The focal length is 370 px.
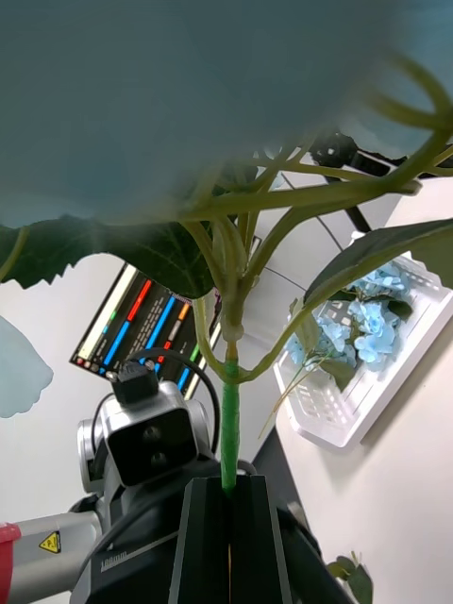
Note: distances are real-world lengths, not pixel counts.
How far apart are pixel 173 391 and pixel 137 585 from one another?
0.089 m

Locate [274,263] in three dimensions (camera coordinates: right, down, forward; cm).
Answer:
(32.8, -24.8, 233.0)

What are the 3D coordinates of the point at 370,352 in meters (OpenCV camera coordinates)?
(0.268, 0.089, 0.668)

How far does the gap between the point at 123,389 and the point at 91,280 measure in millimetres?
2240

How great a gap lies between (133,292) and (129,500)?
1.913m

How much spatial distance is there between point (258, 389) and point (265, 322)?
551 mm

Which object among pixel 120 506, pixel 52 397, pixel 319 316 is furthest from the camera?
pixel 52 397

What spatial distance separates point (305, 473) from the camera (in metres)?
0.789

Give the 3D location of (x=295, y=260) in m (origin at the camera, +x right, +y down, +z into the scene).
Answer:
(0.467, -0.267, 2.342)

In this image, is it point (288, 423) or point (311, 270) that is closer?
point (288, 423)

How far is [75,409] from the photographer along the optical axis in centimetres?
205.1

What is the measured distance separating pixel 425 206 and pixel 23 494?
240.9 cm

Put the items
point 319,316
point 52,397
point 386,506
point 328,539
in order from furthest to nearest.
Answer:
point 52,397
point 319,316
point 328,539
point 386,506

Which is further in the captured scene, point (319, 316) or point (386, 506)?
point (319, 316)

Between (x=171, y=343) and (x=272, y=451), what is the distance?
49.04 inches

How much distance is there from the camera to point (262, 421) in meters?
2.750

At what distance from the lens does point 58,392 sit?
2020mm

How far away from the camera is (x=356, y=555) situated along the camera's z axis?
564mm

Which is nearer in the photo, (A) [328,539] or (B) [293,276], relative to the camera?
(A) [328,539]

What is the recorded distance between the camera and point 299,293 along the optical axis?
239.4cm

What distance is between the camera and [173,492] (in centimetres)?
19.2

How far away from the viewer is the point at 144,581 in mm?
170

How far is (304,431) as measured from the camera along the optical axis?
66.0cm
